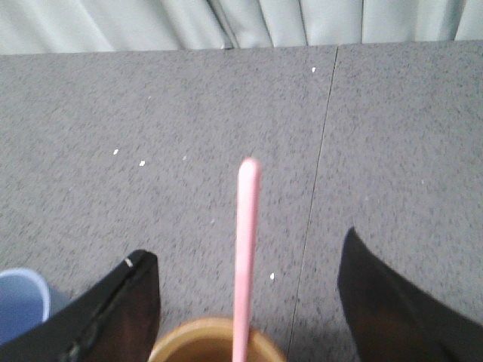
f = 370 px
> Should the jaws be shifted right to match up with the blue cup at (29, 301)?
nope
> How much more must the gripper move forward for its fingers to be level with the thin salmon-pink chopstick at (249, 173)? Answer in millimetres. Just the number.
31
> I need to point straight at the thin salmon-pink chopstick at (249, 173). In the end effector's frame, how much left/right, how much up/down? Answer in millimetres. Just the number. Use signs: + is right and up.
(1, 22)
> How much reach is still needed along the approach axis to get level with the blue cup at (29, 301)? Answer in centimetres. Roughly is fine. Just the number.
13
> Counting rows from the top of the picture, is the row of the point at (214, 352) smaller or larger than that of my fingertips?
larger
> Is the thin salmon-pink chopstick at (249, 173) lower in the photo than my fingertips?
nope
